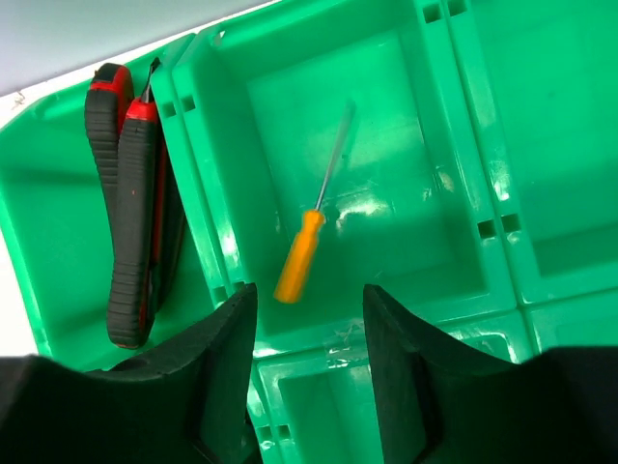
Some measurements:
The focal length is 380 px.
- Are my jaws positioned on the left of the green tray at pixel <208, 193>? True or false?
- false
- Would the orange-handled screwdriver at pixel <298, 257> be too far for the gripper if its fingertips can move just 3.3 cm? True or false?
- true
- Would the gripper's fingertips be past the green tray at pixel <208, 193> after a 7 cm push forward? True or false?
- true
